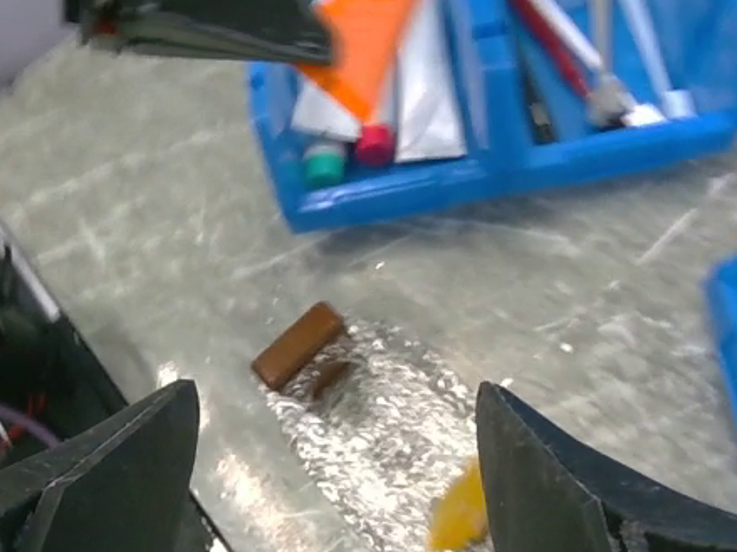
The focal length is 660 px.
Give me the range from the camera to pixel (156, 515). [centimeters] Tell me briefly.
From where the picture was taken, pixel (156, 515) is about 11.7 centimeters away.
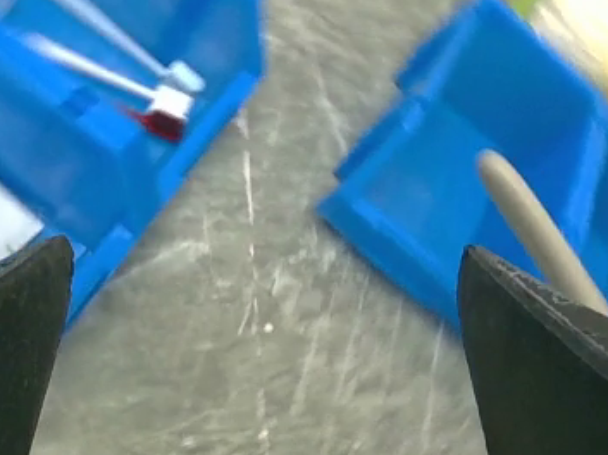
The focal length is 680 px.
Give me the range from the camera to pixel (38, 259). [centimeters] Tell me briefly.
From where the picture was taken, pixel (38, 259) is about 13.1 centimeters away.
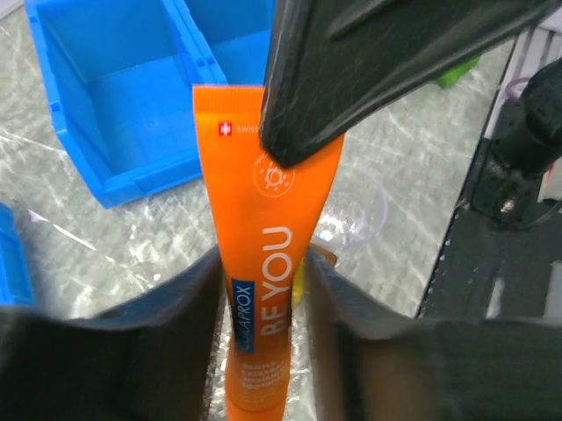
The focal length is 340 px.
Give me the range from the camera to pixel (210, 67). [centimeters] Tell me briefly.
From where the picture was taken, pixel (210, 67) is about 34.2 centimeters away.
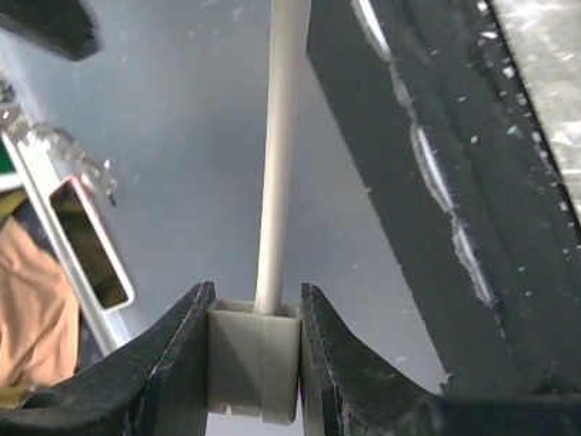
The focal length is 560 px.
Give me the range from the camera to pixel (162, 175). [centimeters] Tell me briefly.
From where the picture was taken, pixel (162, 175) is about 51.7 centimeters away.
